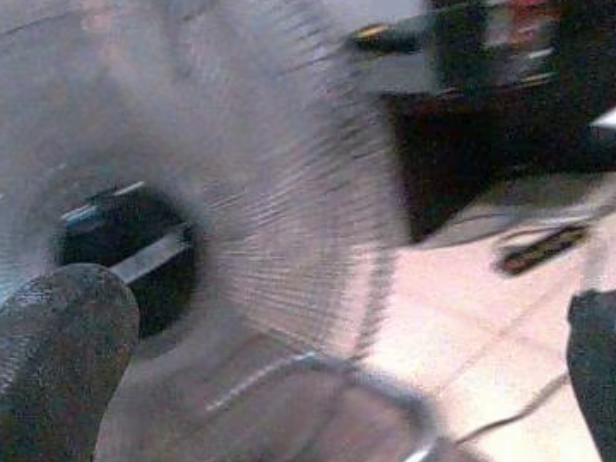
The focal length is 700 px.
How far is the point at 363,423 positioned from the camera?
0.623m

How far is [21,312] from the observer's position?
0.081 meters

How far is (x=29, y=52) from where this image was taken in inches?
14.31

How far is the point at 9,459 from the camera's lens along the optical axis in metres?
0.063

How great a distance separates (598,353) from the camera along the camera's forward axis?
0.090 meters
